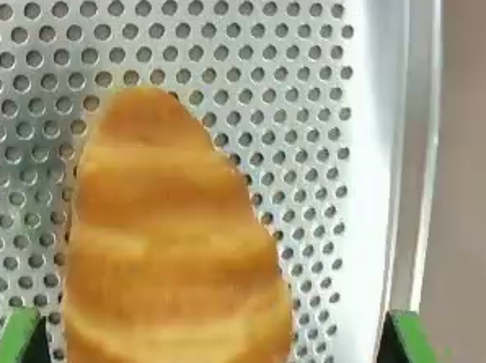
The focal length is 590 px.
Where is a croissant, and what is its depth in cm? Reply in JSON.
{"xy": [175, 295], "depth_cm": 14.6}
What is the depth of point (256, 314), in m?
0.154
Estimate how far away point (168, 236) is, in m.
0.148
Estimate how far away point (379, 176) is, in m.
0.208
